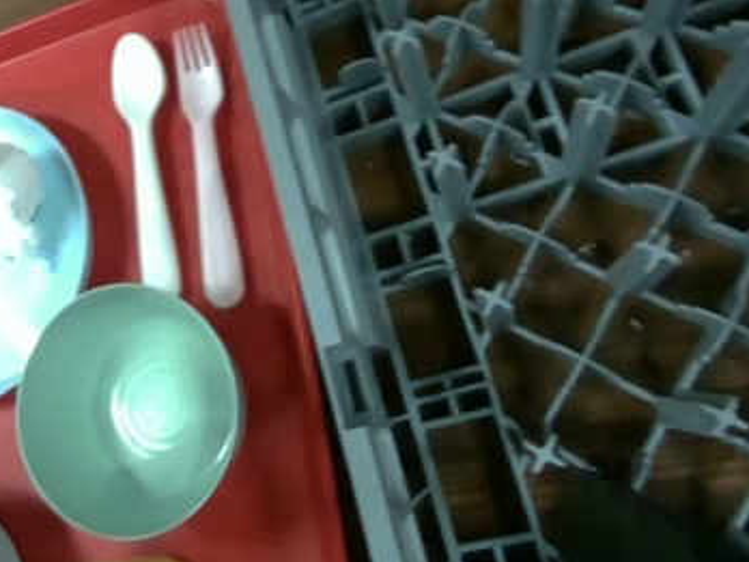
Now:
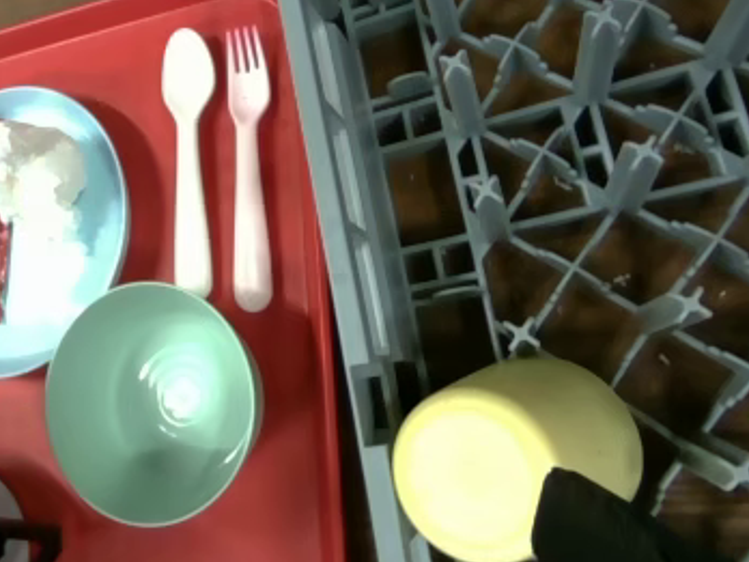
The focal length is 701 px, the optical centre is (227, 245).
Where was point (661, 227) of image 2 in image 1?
[620, 191]
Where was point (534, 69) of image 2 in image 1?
[482, 48]
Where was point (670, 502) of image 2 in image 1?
[657, 467]
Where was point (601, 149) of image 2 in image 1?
[554, 120]
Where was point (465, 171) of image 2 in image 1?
[423, 151]
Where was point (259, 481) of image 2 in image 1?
[248, 481]
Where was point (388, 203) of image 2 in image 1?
[349, 190]
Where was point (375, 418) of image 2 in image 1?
[354, 402]
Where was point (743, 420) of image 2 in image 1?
[719, 379]
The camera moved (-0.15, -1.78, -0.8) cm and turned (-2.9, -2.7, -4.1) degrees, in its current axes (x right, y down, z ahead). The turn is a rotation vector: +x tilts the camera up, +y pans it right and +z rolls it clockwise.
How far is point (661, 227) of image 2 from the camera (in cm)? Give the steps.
Same point in image 1: (620, 191)
Lens distortion: small
Without the rotation = (620, 191) rotated by (2.9, 2.7, 4.1) degrees = (671, 184)
Shift in y = 184 − 227 = -43 px
Pixels from centre = 184 − 245 = -61 px
Depth = (focal length × move down − pixels from centre × move ahead) / shift = (701 × (-1.78) − (-61) × (-0.8)) / (-43) = (-1247.78 − 48.8) / (-43) = -1296.58 / (-43) = 30.2 cm
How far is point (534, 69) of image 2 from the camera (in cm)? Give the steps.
Same point in image 1: (482, 48)
Lens distortion: small
Without the rotation = (482, 48) rotated by (2.9, 2.7, 4.1) degrees = (540, 26)
Shift in y = 26 − 69 = -43 px
Pixels from centre = 26 − 245 = -219 px
Depth = (focal length × move down − pixels from centre × move ahead) / shift = (701 × (-1.78) − (-219) × (-0.8)) / (-43) = (-1247.78 − 175.2) / (-43) = -1422.98 / (-43) = 33.1 cm
